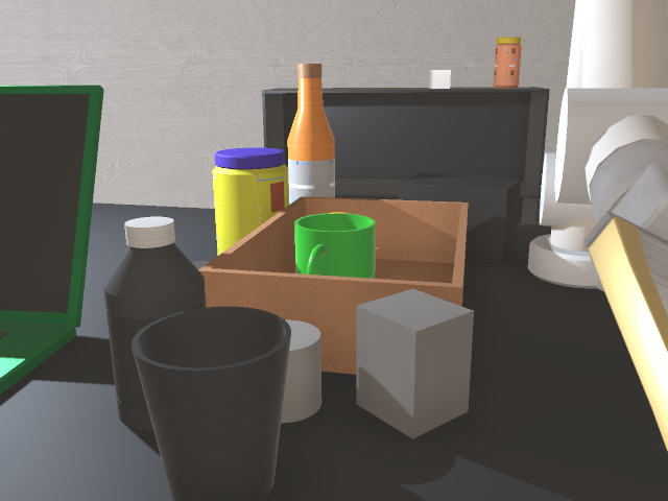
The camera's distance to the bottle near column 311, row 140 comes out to 0.76 meters.
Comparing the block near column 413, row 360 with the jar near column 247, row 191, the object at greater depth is the jar.
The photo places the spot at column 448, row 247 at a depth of 0.73 meters.
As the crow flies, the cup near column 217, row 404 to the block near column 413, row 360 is 0.13 meters.
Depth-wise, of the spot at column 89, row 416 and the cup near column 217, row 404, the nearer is the cup near column 217, row 404.
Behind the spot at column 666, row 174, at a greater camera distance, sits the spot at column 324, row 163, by 0.48 meters.
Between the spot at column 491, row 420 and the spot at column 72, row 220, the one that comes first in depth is the spot at column 491, row 420.
